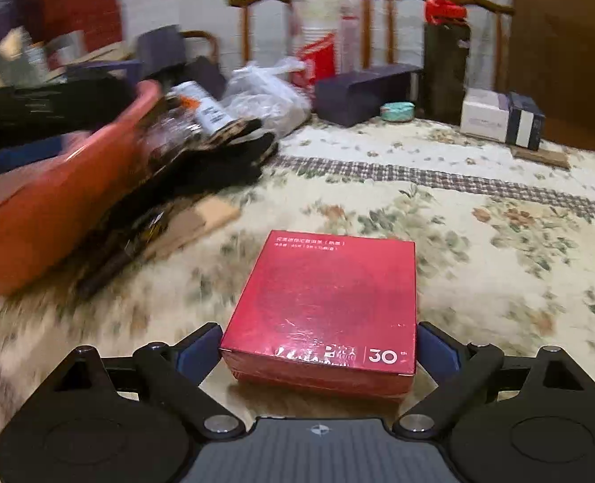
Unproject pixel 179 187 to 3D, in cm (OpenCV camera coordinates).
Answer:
(-10.8, -4.9, 28.7)

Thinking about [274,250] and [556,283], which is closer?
[274,250]

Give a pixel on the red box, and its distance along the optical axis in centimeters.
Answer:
(327, 310), 12.8 centimeters

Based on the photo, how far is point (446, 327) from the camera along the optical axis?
6.90 inches

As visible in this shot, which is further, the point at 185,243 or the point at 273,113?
the point at 273,113

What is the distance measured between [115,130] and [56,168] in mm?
55

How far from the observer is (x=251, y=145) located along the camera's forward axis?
0.329m

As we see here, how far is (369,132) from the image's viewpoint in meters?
0.380

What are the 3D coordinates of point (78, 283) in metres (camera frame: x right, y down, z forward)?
(-0.173, 0.032, 0.220)

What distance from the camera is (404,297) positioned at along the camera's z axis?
0.128 m

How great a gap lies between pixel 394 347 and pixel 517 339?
10.8 cm

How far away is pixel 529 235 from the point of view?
0.219m

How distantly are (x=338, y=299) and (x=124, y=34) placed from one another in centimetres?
181.8

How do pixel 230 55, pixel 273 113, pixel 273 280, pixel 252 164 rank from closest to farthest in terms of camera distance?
1. pixel 273 280
2. pixel 252 164
3. pixel 273 113
4. pixel 230 55

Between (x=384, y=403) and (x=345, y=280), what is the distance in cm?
6.7

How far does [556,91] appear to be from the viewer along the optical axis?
0.726m

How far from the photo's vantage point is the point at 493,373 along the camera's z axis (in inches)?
2.67

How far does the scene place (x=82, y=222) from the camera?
0.778 feet
